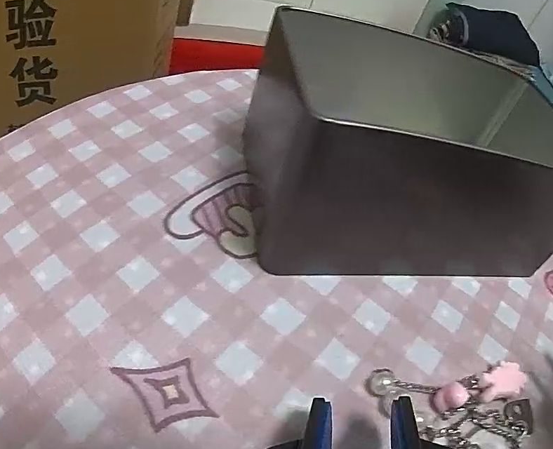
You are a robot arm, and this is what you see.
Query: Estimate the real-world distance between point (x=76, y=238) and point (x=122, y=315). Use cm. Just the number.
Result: 4.0
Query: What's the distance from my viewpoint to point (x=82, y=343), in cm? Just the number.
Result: 12.9
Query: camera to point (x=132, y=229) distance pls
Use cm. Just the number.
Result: 16.5
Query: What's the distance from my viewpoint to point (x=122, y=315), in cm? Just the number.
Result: 13.9
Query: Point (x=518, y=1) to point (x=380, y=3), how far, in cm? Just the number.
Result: 52.7
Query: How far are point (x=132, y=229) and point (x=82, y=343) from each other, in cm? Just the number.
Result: 5.1
